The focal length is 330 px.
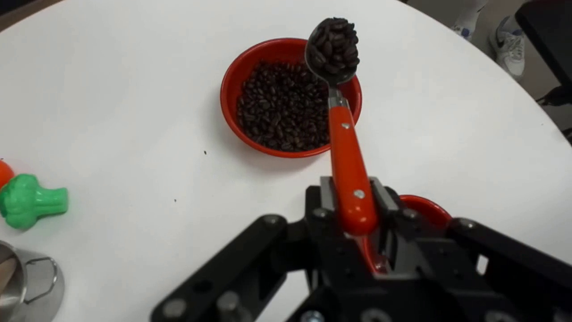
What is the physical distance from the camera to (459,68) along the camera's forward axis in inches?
18.65

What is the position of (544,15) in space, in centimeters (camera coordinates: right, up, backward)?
(38.5, 21.6, -48.9)

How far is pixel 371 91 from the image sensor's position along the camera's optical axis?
45.4 cm

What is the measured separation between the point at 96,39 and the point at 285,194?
361 mm

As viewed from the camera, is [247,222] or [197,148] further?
[197,148]

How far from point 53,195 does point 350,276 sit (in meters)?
0.379

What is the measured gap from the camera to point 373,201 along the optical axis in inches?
5.64

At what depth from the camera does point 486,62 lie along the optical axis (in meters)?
0.479

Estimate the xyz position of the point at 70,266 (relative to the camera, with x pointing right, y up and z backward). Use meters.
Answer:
(-0.229, -0.112, -0.350)

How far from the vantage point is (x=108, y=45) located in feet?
1.550

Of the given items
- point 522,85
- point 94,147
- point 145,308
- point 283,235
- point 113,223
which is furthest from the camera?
point 522,85

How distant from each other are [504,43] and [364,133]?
1.252m

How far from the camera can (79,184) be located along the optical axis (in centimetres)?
38.6

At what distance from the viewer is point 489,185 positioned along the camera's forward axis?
0.400 metres

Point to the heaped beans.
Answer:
(334, 46)

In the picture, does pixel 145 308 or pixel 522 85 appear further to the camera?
pixel 522 85

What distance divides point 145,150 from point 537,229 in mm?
473

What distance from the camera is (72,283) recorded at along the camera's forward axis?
343 mm
